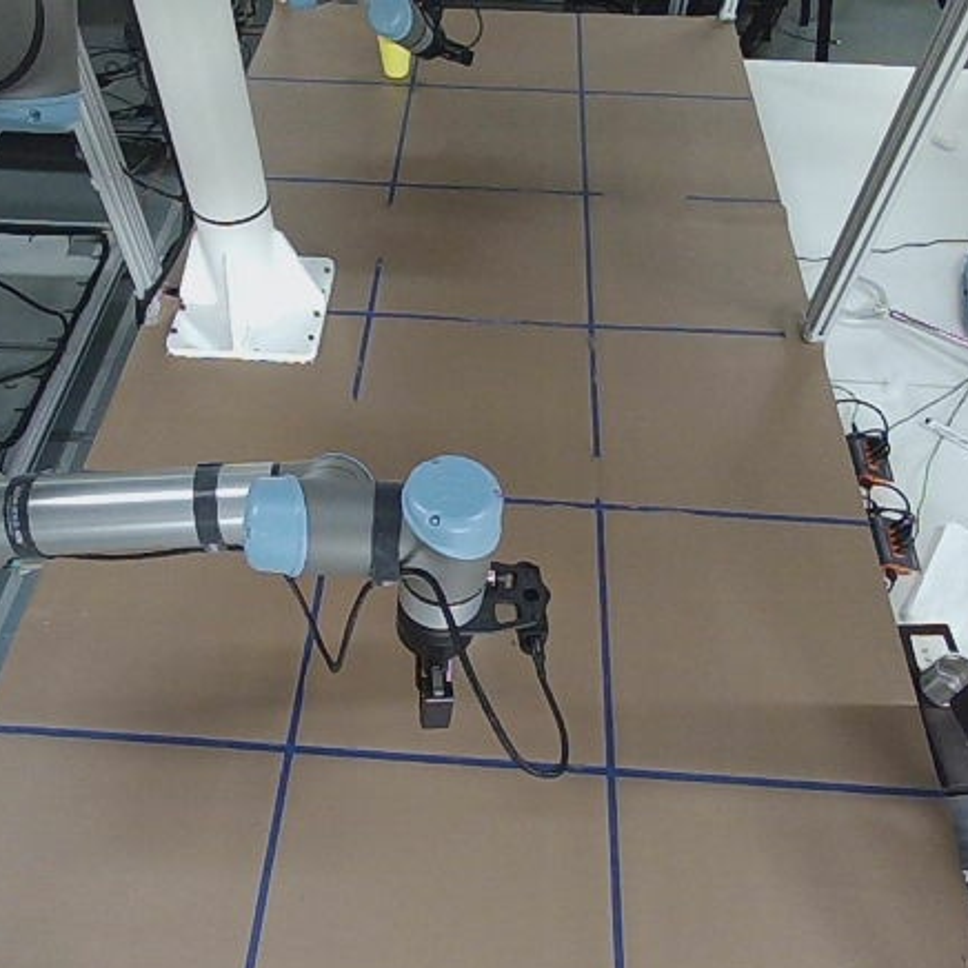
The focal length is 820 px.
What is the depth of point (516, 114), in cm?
188.8
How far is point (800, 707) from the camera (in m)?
1.057
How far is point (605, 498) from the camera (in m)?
1.255
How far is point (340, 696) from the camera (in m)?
1.064
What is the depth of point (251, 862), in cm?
94.8
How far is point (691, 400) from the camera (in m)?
1.369
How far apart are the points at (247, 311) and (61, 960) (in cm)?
97.9
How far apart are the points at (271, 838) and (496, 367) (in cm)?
82.7
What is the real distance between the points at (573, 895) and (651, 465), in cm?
65.1
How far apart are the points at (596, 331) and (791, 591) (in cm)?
57.4
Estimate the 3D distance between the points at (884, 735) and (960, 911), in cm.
20.3
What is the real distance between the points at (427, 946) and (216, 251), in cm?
105.3
